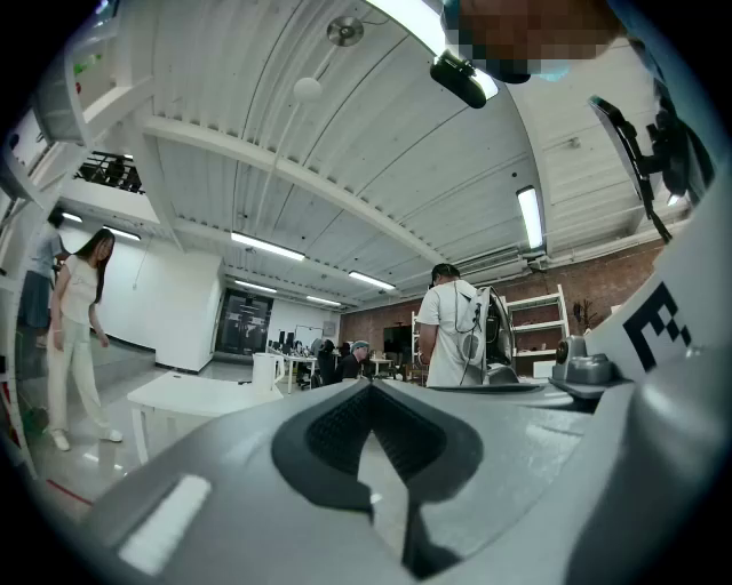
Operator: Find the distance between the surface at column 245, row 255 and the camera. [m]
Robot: 3.53 metres
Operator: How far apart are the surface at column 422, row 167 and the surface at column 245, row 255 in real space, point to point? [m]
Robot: 4.03 metres
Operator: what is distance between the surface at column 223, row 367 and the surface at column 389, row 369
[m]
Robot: 4.62 metres
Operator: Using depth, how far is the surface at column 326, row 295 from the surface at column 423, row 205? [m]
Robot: 4.28 metres
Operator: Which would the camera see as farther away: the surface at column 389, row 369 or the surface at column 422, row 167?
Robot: The surface at column 389, row 369
